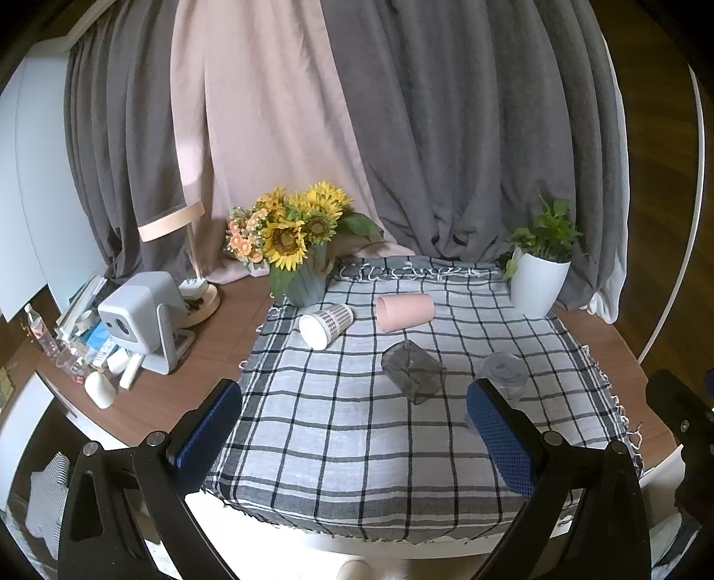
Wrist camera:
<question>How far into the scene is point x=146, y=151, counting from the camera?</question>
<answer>The depth is 550 millimeters.</answer>
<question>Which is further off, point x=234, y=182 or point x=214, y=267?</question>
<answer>It's point x=214, y=267.</answer>
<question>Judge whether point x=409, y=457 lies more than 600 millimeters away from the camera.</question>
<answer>No</answer>
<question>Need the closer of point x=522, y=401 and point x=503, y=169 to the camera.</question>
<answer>The closer one is point x=522, y=401.</answer>
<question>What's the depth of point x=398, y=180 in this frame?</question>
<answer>I'd estimate 600 millimeters.</answer>
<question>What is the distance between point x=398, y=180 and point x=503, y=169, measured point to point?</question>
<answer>Somewhere around 286 millimeters.</answer>
